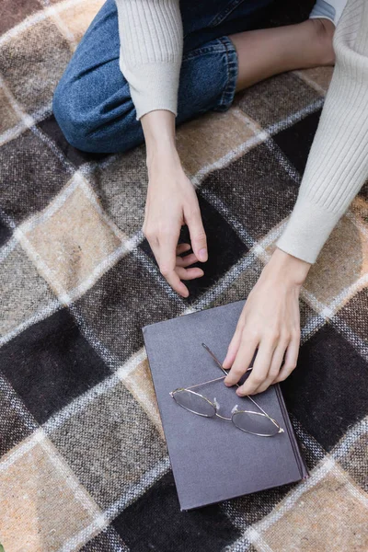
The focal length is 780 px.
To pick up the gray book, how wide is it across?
Somewhere near 5.5 inches.
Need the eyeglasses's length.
It measures roughly 5.0 inches.
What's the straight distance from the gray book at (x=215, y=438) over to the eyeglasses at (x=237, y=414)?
Around 1.5 inches, point to point.
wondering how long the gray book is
Looks like 8.4 inches.
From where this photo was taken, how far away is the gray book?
34.9 inches, roughly.
